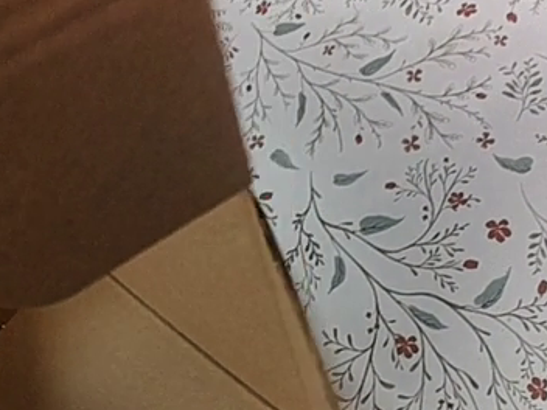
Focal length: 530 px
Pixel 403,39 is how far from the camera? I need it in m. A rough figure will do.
0.42

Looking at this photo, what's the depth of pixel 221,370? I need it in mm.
195

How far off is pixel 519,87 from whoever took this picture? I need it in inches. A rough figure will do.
14

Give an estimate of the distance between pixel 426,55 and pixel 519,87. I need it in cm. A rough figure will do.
8

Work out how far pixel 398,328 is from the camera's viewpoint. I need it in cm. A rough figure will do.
33

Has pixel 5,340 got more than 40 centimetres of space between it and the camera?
No

